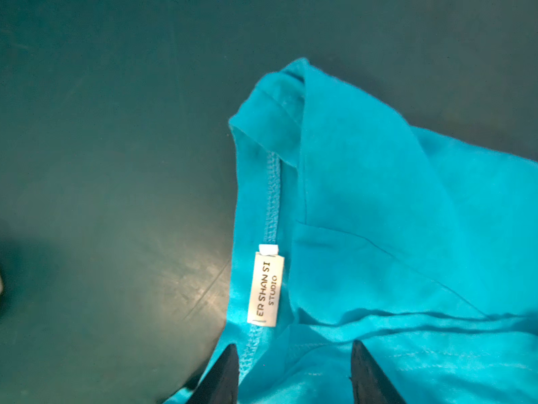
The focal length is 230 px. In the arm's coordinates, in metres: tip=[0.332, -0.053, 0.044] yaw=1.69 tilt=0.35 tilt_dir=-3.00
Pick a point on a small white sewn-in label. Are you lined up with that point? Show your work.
Small white sewn-in label: pixel (269, 264)
Spot straight below the gripper: (293, 305)
Gap right in the image ≈ -0.013 m
Gap up in the image ≈ 0.019 m
Image right, in the arm's axes = (cos(yaw), sin(yaw)) = (cos(1.69), sin(1.69)) = (-0.119, 0.993)
Image up, in the arm's axes = (-sin(yaw), cos(yaw)) = (-0.993, -0.119)
Move = gap right · image right + gap up · image up = -0.013 · (-0.119, 0.993) + 0.019 · (-0.993, -0.119) = (-0.017, -0.015) m
New position = tip + move = (0.332, -0.053) + (-0.017, -0.015) = (0.315, -0.068) m
Length of the move = √((-0.017)² + (-0.015)²) = 0.023 m
Lined up (within 0.02 m)? 0.023 ≥ 0.02, so no
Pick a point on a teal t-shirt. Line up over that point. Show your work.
Teal t-shirt: pixel (435, 295)
Spot straight below the gripper: (293, 305)
Gap right in the image ≈ 0.074 m
Gap up in the image ≈ 0.006 m
Image right, in the arm's axes = (cos(yaw), sin(yaw)) = (cos(1.69), sin(1.69)) = (-0.119, 0.993)
Image up, in the arm's axes = (-sin(yaw), cos(yaw)) = (-0.993, -0.119)
Move = gap right · image right + gap up · image up = 0.074 · (-0.119, 0.993) + 0.006 · (-0.993, -0.119) = (-0.015, 0.073) m
New position = tip + move = (0.332, -0.053) + (-0.015, 0.073) = (0.317, 0.020) m
Length of the move = √((-0.015)² + 0.073²) = 0.075 m
Already lined up (within 0.02 m)? 0.075 ≥ 0.02, so no
